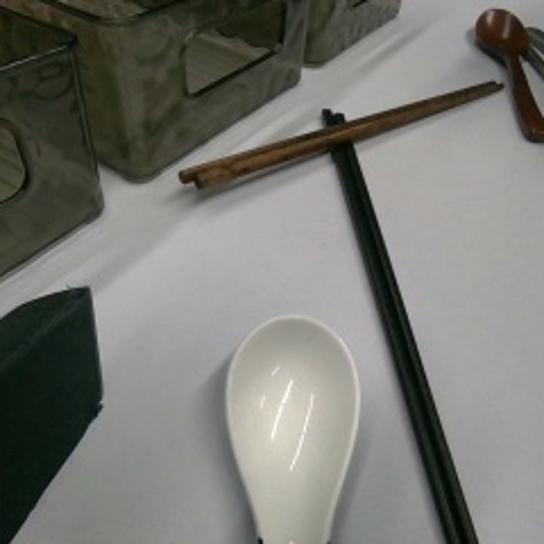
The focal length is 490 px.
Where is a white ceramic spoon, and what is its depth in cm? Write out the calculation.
Location: (293, 379)
Edge pixels: (230, 429), (354, 429)
Size in pixels = 354 - 230 = 124 px
Real size ≈ 3.8 cm
Depth = focal length × real size / size in pixels = 490 × 3.8 / 124 = 15.0 cm
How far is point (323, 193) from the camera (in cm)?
24.9
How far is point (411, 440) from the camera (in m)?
0.17
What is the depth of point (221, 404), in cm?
16.6
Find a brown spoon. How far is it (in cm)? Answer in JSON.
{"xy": [499, 30], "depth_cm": 38.2}
